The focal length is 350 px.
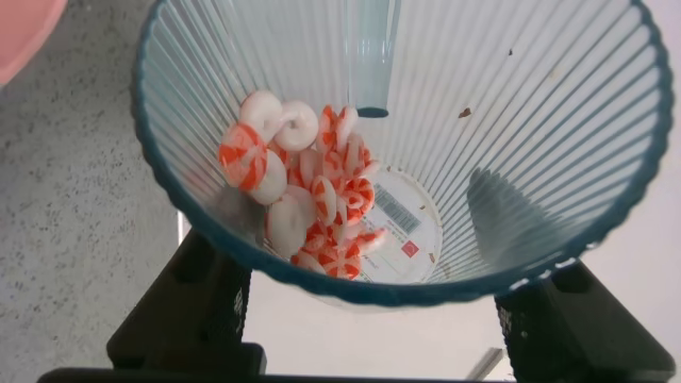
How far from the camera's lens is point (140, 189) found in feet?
0.96

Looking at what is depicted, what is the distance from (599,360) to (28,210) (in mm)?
258

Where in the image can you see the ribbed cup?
(511,127)

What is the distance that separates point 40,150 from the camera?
18.9cm

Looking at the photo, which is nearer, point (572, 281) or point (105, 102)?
point (572, 281)

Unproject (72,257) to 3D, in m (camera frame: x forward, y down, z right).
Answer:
(0.236, 0.043, -0.183)

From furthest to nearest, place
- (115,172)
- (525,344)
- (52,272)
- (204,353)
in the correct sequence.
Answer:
1. (115,172)
2. (52,272)
3. (525,344)
4. (204,353)

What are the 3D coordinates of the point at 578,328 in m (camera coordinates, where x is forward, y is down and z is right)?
(0.070, 0.027, 0.049)

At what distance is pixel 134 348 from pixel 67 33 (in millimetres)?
199

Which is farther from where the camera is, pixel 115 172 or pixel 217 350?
pixel 115 172

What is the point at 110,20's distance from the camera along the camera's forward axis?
20.9 cm

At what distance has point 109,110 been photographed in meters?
0.23

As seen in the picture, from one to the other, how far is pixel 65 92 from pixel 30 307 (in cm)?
13.6

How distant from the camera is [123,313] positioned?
12.70 inches

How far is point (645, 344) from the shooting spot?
0.216 ft

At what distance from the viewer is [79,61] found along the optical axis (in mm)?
196

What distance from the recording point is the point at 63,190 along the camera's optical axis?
0.21 metres
